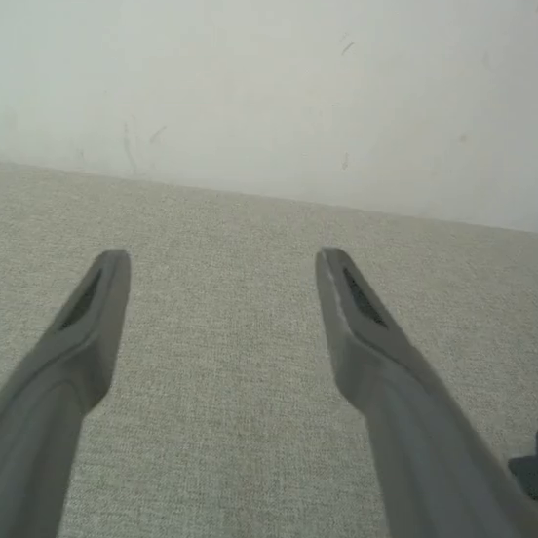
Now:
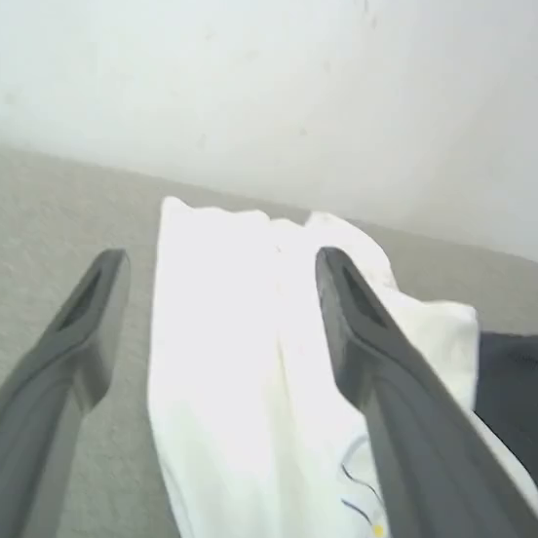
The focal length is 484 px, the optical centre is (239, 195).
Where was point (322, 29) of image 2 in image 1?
[473, 20]
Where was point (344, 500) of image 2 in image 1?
out of view
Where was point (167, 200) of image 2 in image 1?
[312, 222]
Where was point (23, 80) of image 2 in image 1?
[166, 118]
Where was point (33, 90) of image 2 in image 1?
[175, 127]
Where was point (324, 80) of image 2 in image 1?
[481, 78]
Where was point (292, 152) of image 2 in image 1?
[451, 164]
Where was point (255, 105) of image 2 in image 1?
[403, 116]
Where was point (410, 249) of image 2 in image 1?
out of view
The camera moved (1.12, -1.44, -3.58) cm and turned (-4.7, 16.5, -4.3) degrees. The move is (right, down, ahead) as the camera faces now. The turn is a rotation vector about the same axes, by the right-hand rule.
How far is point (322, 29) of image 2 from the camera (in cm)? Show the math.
In image 1: (473, 20)
Lens distortion: small
Without the rotation = (473, 20) rotated by (4.7, -16.5, 4.3) degrees = (335, 4)
Parallax in y = 4 - 29 = -25 px
Pixels from centre = 4 - 195 = -191 px
Depth = (focal length * move down - pixels from centre * move ahead) / parallax = (484 * (-1.44) - (-191) * (-3.58)) / (-25) = (-696.96 - 683.78) / (-25) = -1380.74 / (-25) = 55.2 cm
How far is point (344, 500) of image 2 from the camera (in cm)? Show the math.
In image 1: out of view, so can't triangulate
Estimated depth ~ 21.8 cm
